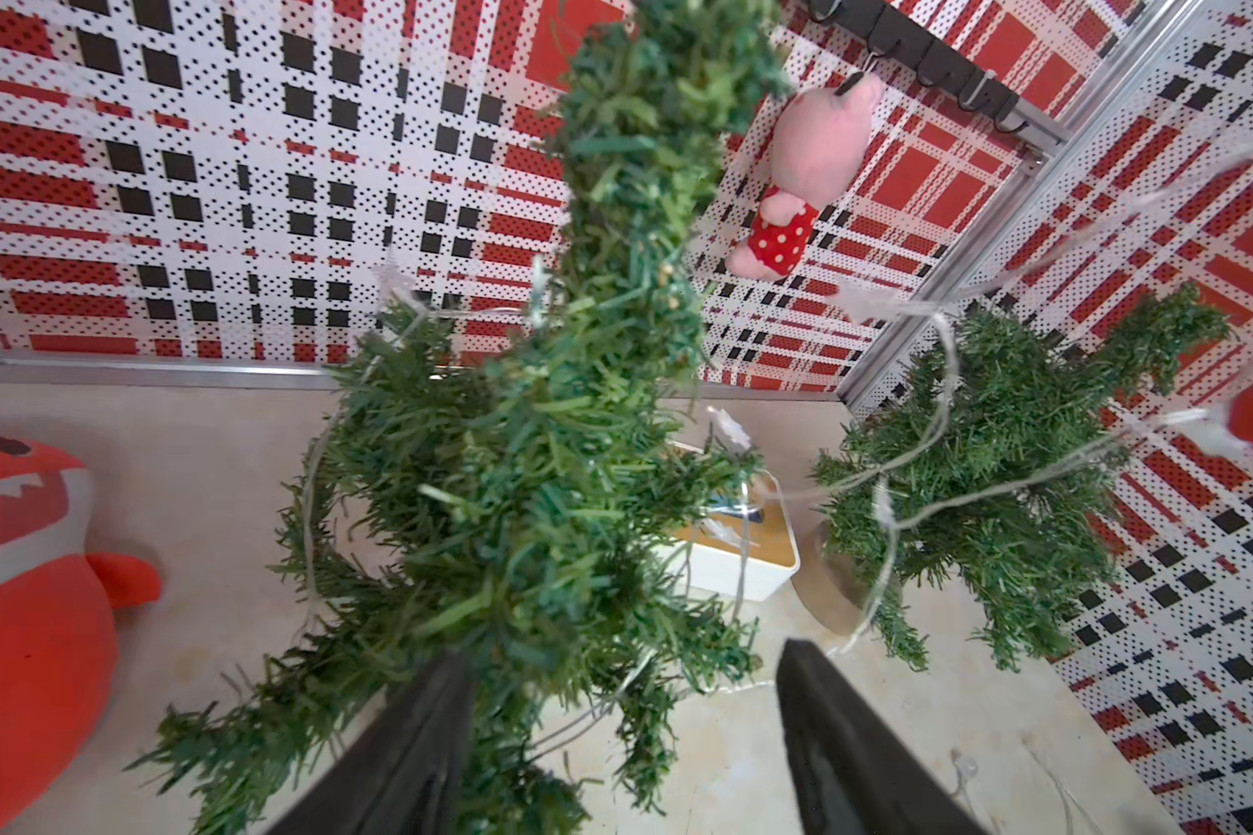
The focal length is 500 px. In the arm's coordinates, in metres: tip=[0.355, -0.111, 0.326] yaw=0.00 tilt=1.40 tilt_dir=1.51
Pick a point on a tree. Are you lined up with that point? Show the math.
Tree: pixel (1025, 548)
Spot straight below the gripper: (527, 796)
Error right in the image ≈ 0.380 m
Error up in the image ≈ 0.194 m
Image right, in the arm's axes = (cos(yaw), sin(yaw)) = (cos(0.00), sin(0.00)) = (1.000, 0.000)
Image up, in the arm's axes = (-sin(yaw), cos(yaw)) = (0.000, 1.000)
Move = error right · image right + error up · image up = 0.380 · (1.000, 0.000) + 0.194 · (0.000, 1.000) = (0.380, 0.194) m
Goal = tip + move = (0.355, -0.111) + (0.380, 0.194) = (0.735, 0.083) m
Length of the move = √(0.380² + 0.194²) = 0.427 m
Lined up (within 0.02 m)? 0.427 ≥ 0.02, so no
